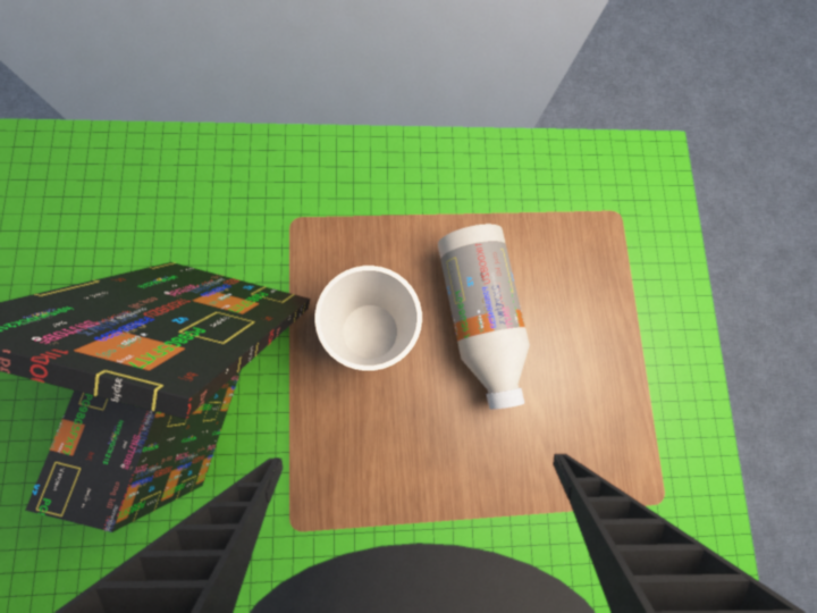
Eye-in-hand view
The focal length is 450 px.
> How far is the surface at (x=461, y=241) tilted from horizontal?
31°
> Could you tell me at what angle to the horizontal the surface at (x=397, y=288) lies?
81°
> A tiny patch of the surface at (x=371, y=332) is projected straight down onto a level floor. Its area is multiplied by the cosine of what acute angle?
0°
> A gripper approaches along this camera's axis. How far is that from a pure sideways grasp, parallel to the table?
78°
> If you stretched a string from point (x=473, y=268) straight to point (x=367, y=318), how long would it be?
11.1 centimeters
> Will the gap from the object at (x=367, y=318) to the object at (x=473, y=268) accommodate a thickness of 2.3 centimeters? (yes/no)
yes
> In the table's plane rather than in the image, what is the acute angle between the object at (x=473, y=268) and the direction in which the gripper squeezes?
80°
